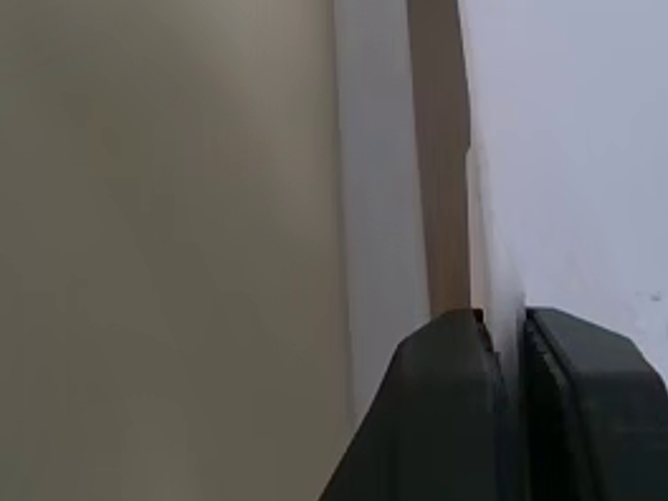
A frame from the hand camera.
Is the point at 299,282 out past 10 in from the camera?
No
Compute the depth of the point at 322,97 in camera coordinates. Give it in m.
0.155
